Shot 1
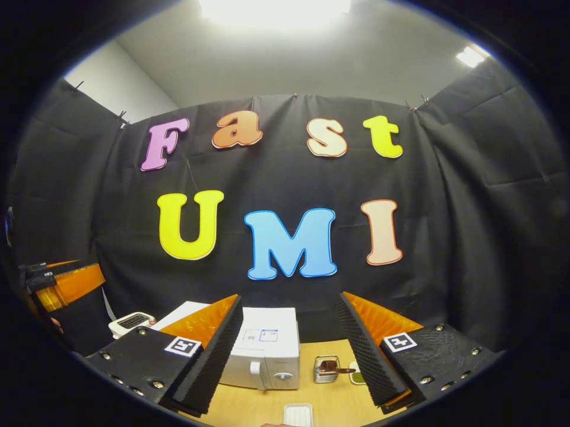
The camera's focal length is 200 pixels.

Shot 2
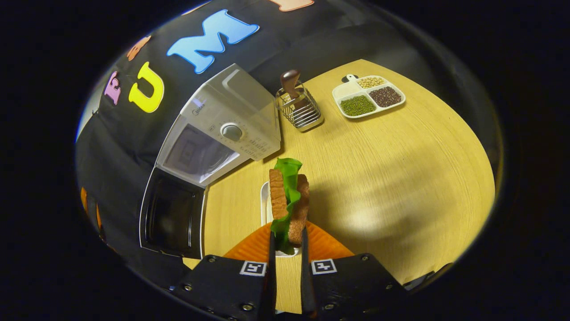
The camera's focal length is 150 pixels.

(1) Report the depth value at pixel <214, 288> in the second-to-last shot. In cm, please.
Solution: 66.2
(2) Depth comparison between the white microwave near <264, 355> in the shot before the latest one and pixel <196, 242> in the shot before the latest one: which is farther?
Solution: pixel <196, 242> in the shot before the latest one
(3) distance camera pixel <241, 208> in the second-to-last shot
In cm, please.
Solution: 71.3
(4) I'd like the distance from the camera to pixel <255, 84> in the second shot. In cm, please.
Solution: 38.0
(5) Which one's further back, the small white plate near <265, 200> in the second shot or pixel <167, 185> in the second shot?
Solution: pixel <167, 185> in the second shot
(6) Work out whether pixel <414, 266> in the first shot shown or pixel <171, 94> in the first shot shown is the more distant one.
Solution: pixel <171, 94> in the first shot shown
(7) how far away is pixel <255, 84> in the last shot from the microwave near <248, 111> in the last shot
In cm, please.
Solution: 19.8
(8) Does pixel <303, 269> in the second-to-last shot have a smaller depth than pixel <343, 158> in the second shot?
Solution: Nope
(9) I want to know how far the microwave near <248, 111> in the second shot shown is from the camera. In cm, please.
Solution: 27.2
